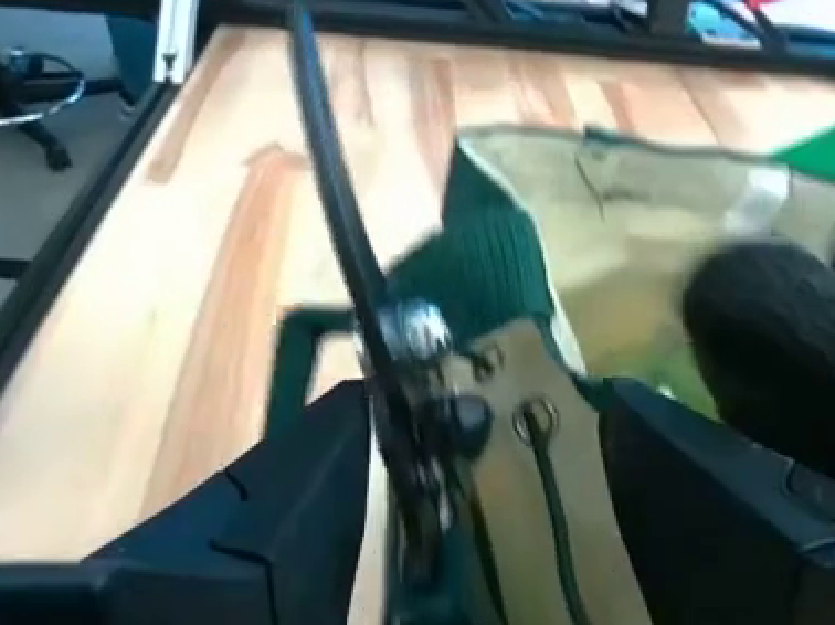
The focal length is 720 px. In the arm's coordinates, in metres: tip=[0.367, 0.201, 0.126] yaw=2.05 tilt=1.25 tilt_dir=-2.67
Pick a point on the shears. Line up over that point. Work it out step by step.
Shears: at (427, 431)
Spot straight below the gripper: (500, 415)
Offset right in the picture ≈ -0.011 m
Offset up in the picture ≈ -0.006 m
Picture right, in the arm's axes = (cos(yaw), sin(yaw)) = (cos(2.05), sin(2.05)) = (-0.461, 0.887)
Picture up, in the arm's axes = (-sin(yaw), cos(yaw)) = (-0.887, -0.461)
Move = offset right · picture right + offset up · picture up = -0.011 · (-0.461, 0.887) + (-0.006) · (-0.887, -0.461) = (0.010, -0.007) m
Goal = tip + move = (0.367, 0.201) + (0.010, -0.007) = (0.377, 0.194) m
Length of the move = √(0.010² + (-0.007)²) = 0.012 m
Lined up before the move (within 0.02 m)? 0.012 < 0.02, so yes
